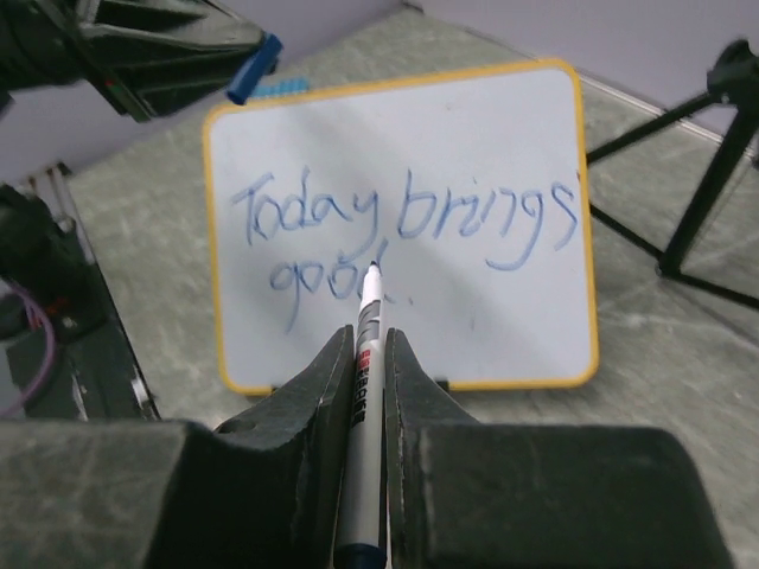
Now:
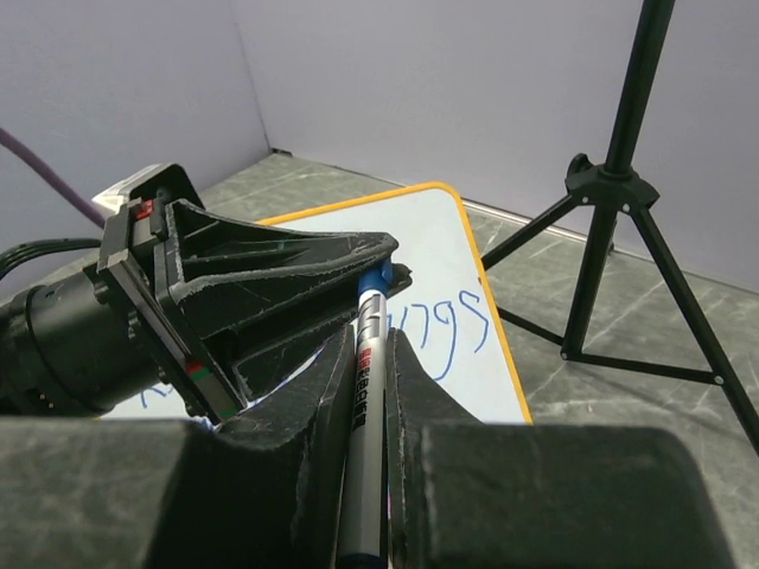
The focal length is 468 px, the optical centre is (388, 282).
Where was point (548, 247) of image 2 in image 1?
[685, 150]
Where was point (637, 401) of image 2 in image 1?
[726, 331]
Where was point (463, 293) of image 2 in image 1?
[557, 187]
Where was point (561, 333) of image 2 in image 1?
[663, 247]
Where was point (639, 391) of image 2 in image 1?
[733, 323]
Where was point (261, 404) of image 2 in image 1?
on the gripper
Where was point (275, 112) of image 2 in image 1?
out of view
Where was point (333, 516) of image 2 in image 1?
on the gripper
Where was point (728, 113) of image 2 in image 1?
out of view
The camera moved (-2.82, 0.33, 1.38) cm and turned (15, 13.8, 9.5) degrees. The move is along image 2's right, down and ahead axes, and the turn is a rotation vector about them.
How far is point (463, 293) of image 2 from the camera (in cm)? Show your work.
Match in image 1: (557, 187)
Lens distortion: small
Corrected for the turn = (557, 187) rotated by (-15, -13.8, -9.5) degrees = (429, 297)
Shift in x = 429 - 463 = -34 px
Pixels from centre = 429 - 388 = 41 px
Depth = (focal length · move right - pixels from centre · move ahead) / shift = (468 · (-2.82) - 41 · 1.38) / (-34) = (-1319.76 - 56.58) / (-34) = -1376.34 / (-34) = 40.5 cm
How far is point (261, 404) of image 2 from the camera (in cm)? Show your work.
Match in image 1: it moves with the camera, so can't triangulate
Depth by eye ≈ 8.8 cm
